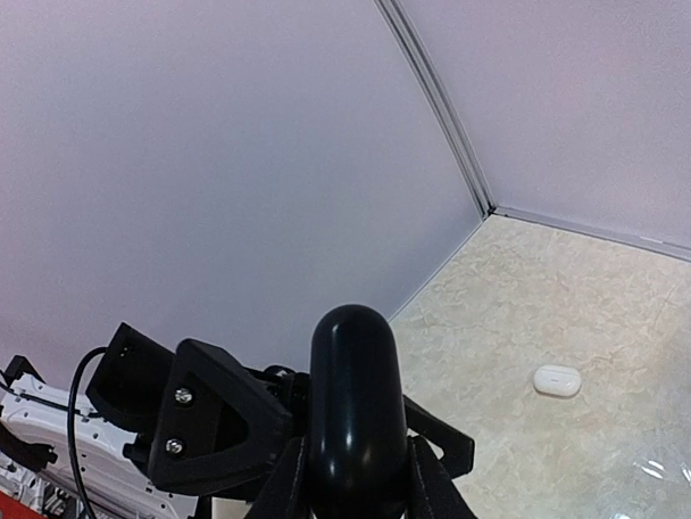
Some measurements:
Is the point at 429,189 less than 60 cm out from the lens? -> No.
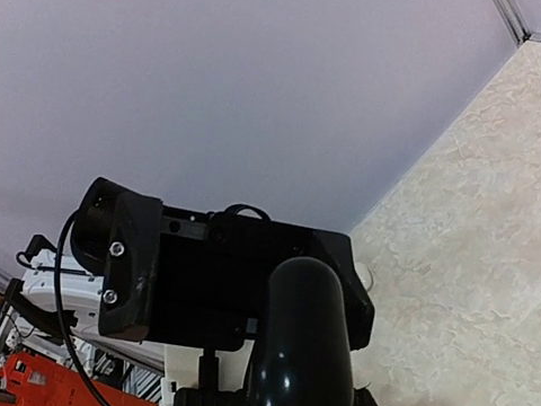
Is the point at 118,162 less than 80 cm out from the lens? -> Yes.
